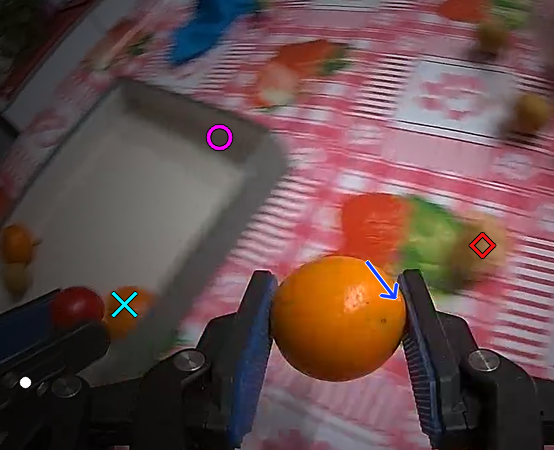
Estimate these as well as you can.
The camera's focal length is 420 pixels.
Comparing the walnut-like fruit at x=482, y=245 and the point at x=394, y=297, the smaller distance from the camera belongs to the point at x=394, y=297.
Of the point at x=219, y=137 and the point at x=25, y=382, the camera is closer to the point at x=25, y=382.
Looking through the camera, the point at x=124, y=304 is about 216 mm away.
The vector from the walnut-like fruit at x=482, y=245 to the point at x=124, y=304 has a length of 183 mm.
